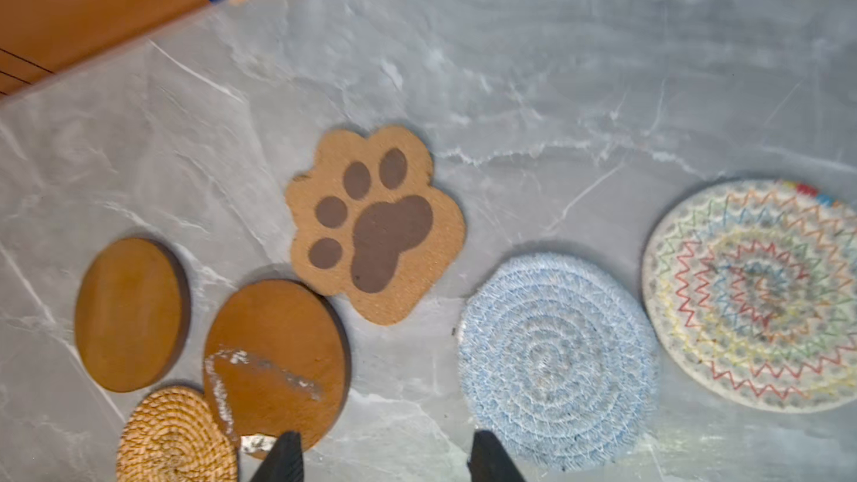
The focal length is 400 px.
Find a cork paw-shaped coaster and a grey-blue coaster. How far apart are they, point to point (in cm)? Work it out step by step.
Cork paw-shaped coaster: at (381, 228), depth ≈ 25.7 cm
Grey-blue coaster: at (557, 340), depth ≈ 21.7 cm
Offset in the image plane ≈ 11.4 cm
Depth offset = 25.7 − 21.7 = 4.0 cm
Straight-line distance = √(offset in the image plane² + depth offset²) = √(11.4² + 4.0²) = 12.1 cm
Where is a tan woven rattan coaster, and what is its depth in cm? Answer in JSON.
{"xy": [178, 462], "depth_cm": 28.4}
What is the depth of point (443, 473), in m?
0.233
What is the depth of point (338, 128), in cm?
28.2
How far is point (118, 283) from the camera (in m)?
0.312
